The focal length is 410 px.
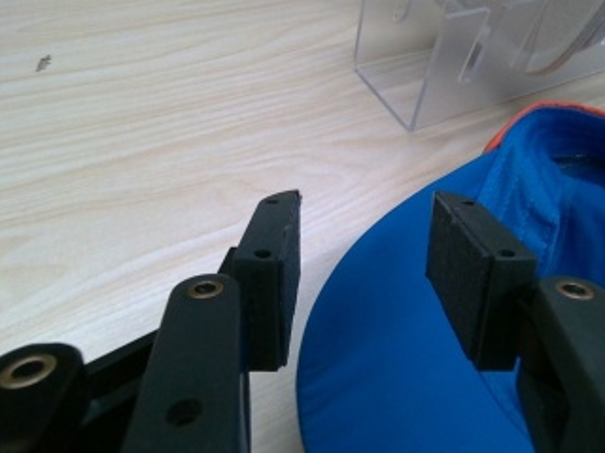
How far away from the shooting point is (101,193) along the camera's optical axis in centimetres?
19.7

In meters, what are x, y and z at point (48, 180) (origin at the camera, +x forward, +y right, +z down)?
(0.200, -0.117, -0.021)

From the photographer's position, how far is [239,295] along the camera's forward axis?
7.4 cm

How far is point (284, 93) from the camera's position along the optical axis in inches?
9.63

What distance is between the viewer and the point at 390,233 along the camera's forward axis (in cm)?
12.7

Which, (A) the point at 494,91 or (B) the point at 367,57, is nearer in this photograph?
(A) the point at 494,91

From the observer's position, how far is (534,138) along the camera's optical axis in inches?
6.67

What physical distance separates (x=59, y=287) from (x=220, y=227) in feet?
0.217

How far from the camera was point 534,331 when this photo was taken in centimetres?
6.7

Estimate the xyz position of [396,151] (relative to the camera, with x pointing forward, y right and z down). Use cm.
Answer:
(22.1, 5.1, -4.1)

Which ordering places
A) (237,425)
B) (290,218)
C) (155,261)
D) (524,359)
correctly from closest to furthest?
(237,425) → (524,359) → (290,218) → (155,261)

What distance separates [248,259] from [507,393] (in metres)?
0.103

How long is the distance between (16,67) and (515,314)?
28.7 centimetres

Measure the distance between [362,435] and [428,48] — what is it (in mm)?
255

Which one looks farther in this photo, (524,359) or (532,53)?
(532,53)

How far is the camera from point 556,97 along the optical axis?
0.256 m

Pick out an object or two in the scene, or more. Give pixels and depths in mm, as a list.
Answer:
- blue brim (392, 350): 123 mm

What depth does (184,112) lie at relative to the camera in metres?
0.231
